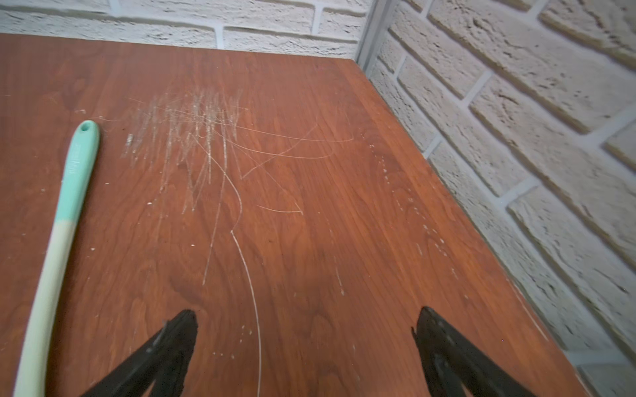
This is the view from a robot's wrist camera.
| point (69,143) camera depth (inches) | 7.9 |
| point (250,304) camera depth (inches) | 6.3 |
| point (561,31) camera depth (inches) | 7.4 |
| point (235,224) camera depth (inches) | 7.5 |
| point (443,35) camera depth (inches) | 11.8 |
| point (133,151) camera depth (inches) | 8.3 |
